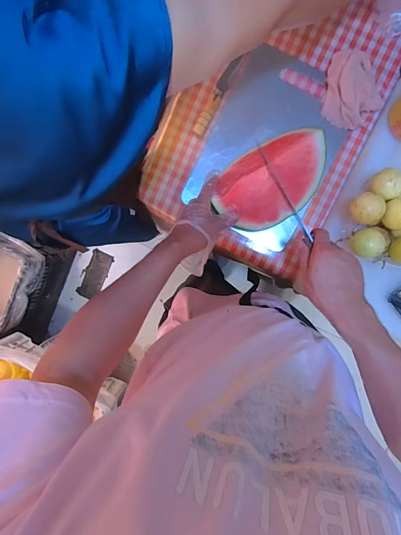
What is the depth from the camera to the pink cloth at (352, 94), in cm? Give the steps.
Edges: (352, 49), (352, 130)
Actual size across the view ≈ 14.9 cm
Apparent size = 130 - 49 = 81 px
Focal length ≈ 310 px
Depth = focal length × actual size / apparent size = 310 × 14.9 / 81 = 57.0 cm
